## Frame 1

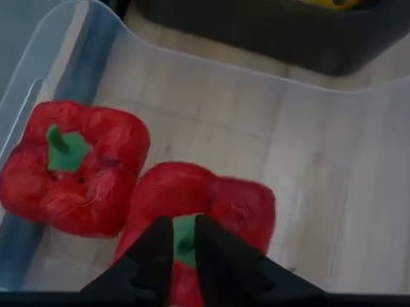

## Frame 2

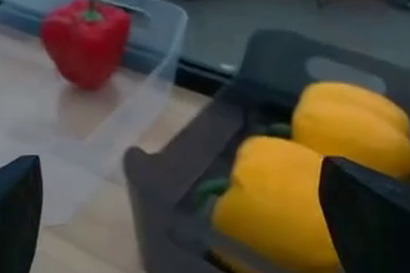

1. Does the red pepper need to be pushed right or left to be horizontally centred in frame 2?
Right.
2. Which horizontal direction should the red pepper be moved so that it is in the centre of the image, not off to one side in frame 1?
Right.
